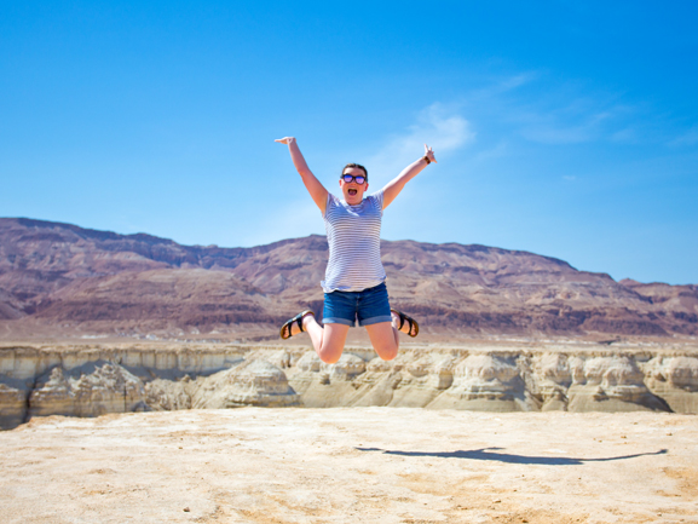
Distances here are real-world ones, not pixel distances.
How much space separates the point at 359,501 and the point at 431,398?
102ft

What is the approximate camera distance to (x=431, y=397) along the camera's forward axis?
34413 millimetres

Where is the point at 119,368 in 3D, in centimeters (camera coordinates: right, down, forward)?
(-1227, 569, 2839)

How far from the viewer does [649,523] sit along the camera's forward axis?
375cm

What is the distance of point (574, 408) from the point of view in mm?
32636

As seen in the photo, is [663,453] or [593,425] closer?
[663,453]

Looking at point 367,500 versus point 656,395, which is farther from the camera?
point 656,395

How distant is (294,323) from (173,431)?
12.7 ft

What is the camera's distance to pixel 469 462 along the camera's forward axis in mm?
6029

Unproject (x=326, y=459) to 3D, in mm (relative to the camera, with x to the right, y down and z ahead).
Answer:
(-273, 2355, 6323)

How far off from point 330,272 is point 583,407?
31.8 meters

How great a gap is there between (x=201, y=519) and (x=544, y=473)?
136 inches

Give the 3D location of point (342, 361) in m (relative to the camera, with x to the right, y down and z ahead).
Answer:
(-0.45, 7.57, 40.38)

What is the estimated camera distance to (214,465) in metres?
5.71

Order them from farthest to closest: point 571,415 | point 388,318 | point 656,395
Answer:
point 656,395 → point 571,415 → point 388,318

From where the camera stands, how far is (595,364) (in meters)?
34.6

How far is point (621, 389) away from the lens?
3310cm

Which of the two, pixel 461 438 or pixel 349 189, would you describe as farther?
pixel 461 438

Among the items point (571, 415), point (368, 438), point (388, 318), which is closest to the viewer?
point (388, 318)

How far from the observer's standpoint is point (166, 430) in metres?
9.22

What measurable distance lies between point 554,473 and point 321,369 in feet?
119

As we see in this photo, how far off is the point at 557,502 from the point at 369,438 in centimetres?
377

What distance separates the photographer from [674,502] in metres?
4.40
